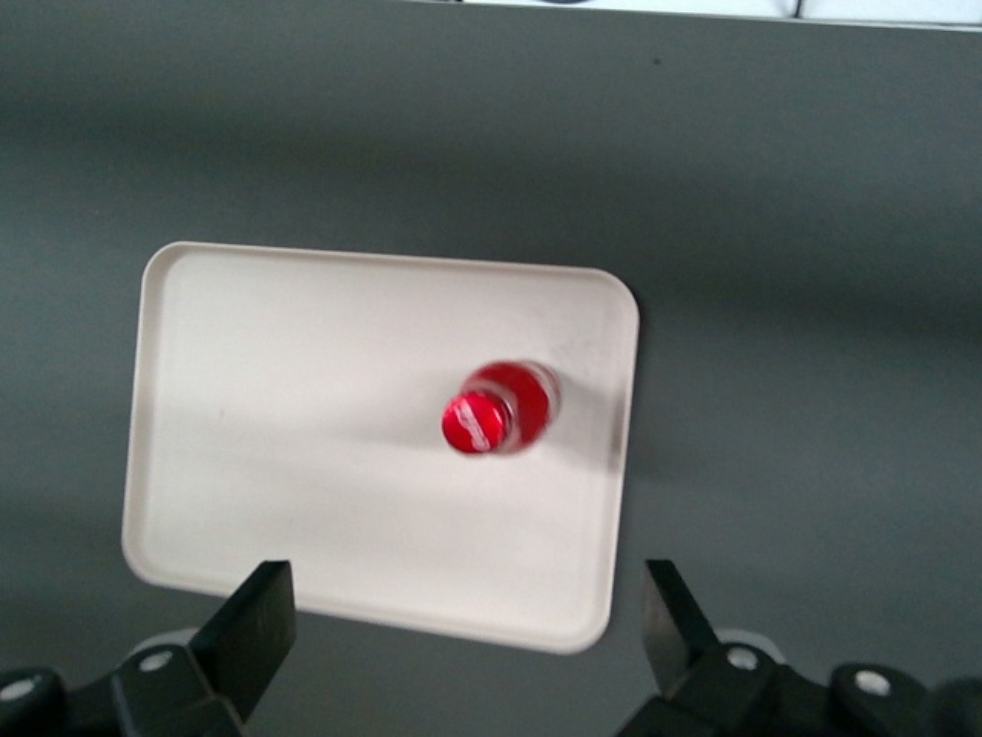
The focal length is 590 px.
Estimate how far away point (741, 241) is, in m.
0.402
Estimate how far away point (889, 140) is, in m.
0.389
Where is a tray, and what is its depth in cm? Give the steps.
Pixel: (309, 416)
Edge pixels: (131, 419), (623, 465)
Apparent size = √((623 − 131)² + (465 − 419)²) = 494 px
Real size ≈ 38.0 cm
Depth = focal length × real size ÷ apparent size = 590 × 38.0 ÷ 494 = 45.4 cm
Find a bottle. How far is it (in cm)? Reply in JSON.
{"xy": [494, 412], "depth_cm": 29.6}
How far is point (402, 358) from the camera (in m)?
0.434
